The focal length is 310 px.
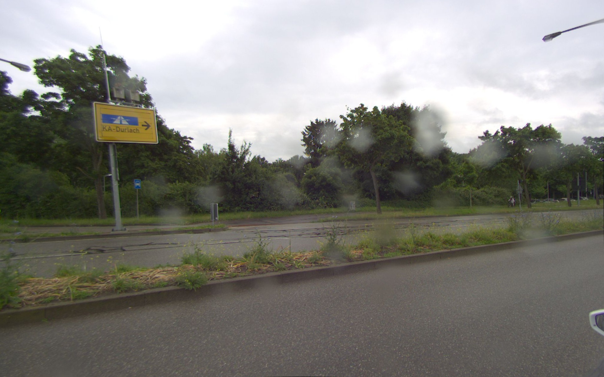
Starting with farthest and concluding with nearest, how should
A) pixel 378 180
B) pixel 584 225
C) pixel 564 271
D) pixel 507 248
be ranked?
1. pixel 378 180
2. pixel 584 225
3. pixel 507 248
4. pixel 564 271

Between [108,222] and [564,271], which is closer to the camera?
[564,271]

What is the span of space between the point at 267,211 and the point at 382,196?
54.2 feet

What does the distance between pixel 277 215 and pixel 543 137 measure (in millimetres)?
32605

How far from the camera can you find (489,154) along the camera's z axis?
121ft

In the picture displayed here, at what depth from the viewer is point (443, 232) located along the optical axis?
8.23 metres

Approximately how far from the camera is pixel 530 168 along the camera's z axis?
40443 mm

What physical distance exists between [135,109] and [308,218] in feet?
43.9

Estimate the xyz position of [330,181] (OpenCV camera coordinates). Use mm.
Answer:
(2728, -963, 32423)

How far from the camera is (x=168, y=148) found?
23915 mm

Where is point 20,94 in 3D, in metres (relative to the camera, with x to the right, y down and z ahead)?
(-18.85, -6.16, 20.60)

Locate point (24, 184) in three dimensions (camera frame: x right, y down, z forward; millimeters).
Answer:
(-21829, -474, 24167)

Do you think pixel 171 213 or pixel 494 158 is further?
pixel 494 158

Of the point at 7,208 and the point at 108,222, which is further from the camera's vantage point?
the point at 7,208

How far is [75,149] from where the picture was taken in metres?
22.2

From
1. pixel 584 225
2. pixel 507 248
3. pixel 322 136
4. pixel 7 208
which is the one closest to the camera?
pixel 507 248

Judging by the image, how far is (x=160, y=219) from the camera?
21.1 m

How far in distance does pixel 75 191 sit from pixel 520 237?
29585 mm

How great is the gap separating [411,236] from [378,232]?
78cm

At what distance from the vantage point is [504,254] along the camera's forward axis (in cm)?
728

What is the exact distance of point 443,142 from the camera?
39.1m

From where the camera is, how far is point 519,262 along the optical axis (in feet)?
21.7

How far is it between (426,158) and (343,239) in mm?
30781
